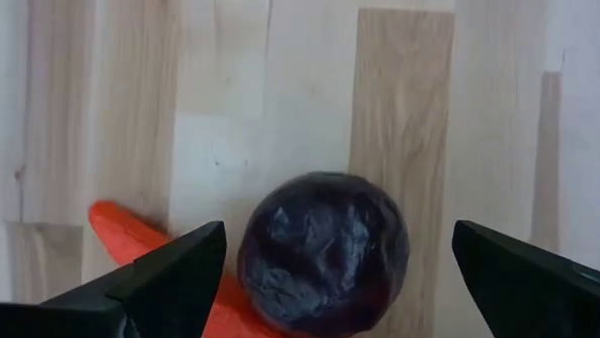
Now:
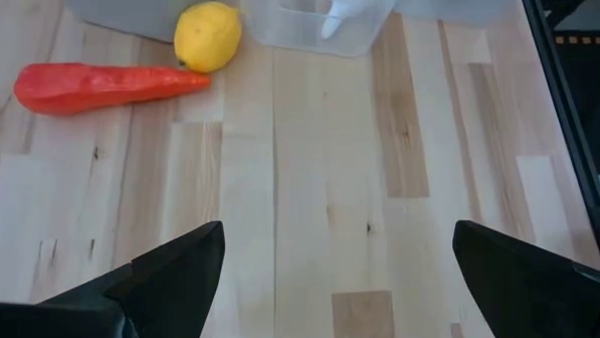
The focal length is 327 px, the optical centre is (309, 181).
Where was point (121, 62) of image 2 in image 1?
out of view
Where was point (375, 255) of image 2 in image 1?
out of view
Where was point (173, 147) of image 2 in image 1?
out of view
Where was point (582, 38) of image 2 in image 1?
out of view
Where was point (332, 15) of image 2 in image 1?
out of view
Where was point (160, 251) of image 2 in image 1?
on the gripper
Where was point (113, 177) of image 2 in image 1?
out of view
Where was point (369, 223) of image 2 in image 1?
out of view
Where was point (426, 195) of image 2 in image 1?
out of view
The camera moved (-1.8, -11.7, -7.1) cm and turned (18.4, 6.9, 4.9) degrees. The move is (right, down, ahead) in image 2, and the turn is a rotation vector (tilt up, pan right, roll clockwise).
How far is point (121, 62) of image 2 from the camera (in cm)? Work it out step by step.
Same point in image 1: out of view, so can't triangulate
Depth by eye ~ 29.5 cm
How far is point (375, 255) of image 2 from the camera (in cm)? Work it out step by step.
Same point in image 1: out of view, so can't triangulate
Depth by eye ~ 26.0 cm
